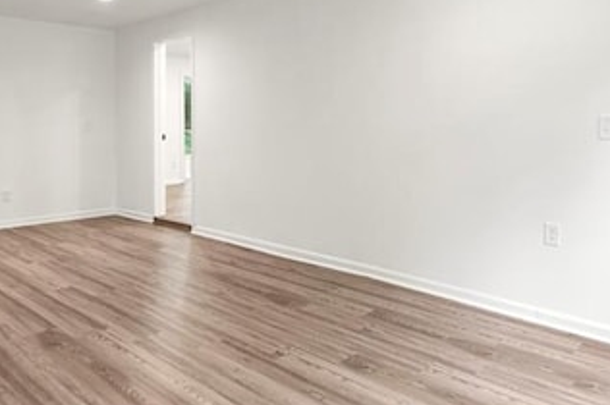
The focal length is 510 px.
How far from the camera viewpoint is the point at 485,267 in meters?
3.32

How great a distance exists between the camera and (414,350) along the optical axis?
284 cm

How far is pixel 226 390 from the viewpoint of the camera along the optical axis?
2.47m

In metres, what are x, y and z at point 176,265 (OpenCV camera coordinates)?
(-1.09, 0.49, 4.51)

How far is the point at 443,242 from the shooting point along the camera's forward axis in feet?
11.6

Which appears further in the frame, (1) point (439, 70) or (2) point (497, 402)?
(1) point (439, 70)

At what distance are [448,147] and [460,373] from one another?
1.45 meters

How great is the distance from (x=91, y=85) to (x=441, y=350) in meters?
5.56

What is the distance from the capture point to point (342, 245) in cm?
420

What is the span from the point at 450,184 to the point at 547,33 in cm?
114

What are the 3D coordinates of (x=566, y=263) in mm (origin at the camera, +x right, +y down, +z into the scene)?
(1505, 325, 2936)

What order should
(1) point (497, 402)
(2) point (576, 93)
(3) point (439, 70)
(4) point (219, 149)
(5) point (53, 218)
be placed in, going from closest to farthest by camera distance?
(1) point (497, 402), (2) point (576, 93), (3) point (439, 70), (4) point (219, 149), (5) point (53, 218)

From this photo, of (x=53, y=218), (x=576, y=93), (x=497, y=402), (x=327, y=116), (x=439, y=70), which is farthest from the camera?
(x=53, y=218)

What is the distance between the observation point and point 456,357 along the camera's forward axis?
2738 mm

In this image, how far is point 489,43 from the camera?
121 inches

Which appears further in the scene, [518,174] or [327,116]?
[327,116]

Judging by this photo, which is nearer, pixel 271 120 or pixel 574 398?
pixel 574 398

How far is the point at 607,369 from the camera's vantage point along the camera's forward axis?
2577 mm

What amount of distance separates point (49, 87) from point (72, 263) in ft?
8.89

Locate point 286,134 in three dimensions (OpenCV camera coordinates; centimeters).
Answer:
(-16, -65, 451)

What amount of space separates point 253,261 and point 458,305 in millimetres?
1863

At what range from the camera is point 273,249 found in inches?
189

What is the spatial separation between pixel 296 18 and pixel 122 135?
11.1 feet
